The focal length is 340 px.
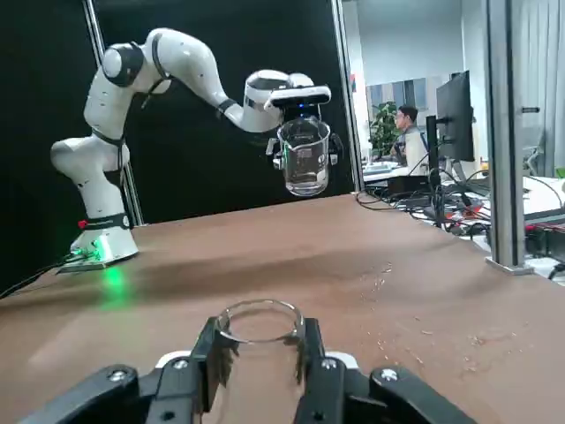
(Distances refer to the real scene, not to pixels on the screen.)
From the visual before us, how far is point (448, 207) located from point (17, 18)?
60.45 inches

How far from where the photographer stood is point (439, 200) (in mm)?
1011

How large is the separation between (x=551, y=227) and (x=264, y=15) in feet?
4.900

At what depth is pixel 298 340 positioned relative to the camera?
126mm

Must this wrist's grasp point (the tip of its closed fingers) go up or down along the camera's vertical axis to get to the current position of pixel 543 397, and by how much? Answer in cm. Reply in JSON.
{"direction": "down", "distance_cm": 12.3}

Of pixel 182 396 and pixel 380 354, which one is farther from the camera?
pixel 380 354

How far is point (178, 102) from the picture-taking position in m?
1.658

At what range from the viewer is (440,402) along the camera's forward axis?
0.293 feet

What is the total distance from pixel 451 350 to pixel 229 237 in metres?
0.898

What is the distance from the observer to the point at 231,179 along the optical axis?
5.742 feet

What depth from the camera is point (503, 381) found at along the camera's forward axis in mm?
356

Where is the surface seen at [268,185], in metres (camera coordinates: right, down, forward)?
(-0.077, -0.146, 1.763)

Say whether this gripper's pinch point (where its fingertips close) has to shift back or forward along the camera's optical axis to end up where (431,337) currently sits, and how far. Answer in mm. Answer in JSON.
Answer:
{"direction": "forward", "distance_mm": 294}

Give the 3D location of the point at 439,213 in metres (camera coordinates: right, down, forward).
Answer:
(0.454, 0.000, 0.994)

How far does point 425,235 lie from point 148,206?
1.376 metres

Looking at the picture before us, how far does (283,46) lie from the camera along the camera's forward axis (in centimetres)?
164.4

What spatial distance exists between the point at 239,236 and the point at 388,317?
2.509 ft

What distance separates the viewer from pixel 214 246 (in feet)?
3.662

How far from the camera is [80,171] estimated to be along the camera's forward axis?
3.215ft

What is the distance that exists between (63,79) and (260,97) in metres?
1.038

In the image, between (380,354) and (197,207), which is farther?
(197,207)

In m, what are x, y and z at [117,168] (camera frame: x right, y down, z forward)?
(-0.518, -0.141, 1.063)

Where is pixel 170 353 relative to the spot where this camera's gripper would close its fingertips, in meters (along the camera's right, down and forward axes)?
(-0.158, 0.152, 0.345)

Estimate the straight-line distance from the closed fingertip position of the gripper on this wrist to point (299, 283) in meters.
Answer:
0.555

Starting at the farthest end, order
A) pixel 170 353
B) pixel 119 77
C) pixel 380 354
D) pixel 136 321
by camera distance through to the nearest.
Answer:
pixel 119 77 > pixel 136 321 > pixel 170 353 > pixel 380 354

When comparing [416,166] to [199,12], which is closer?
[199,12]

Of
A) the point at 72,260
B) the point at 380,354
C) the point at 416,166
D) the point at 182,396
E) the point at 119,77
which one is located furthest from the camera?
the point at 416,166
